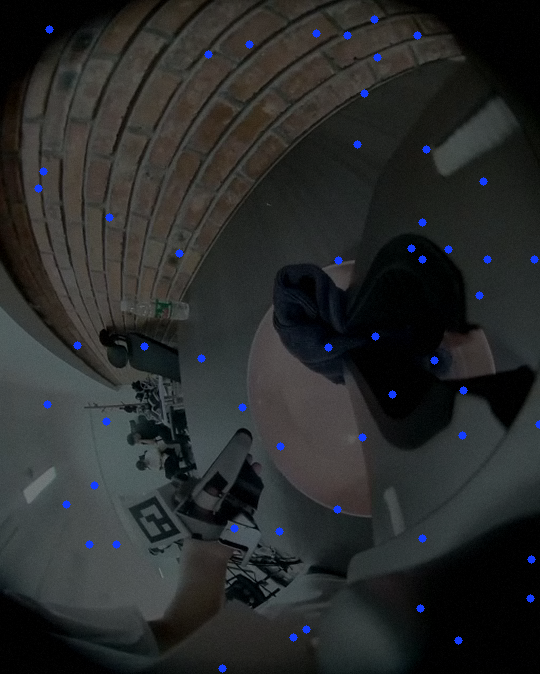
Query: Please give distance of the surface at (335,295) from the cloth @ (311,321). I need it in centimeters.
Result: 2.3cm
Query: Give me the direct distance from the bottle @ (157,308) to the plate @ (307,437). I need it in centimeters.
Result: 55.4cm
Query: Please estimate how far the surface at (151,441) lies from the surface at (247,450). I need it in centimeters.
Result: 390.6cm
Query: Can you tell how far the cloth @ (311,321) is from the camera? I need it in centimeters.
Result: 10.6cm
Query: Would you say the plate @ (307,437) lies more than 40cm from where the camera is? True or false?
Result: false
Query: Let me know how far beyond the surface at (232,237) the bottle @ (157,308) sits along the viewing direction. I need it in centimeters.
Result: 11.9cm
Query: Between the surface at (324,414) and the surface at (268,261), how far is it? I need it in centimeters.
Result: 24.0cm
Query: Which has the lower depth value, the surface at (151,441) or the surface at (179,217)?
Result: the surface at (179,217)
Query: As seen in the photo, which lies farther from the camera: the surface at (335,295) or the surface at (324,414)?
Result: the surface at (324,414)
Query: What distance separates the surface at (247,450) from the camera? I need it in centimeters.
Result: 17.8cm
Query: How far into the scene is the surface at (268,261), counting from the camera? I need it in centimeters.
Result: 25.2cm
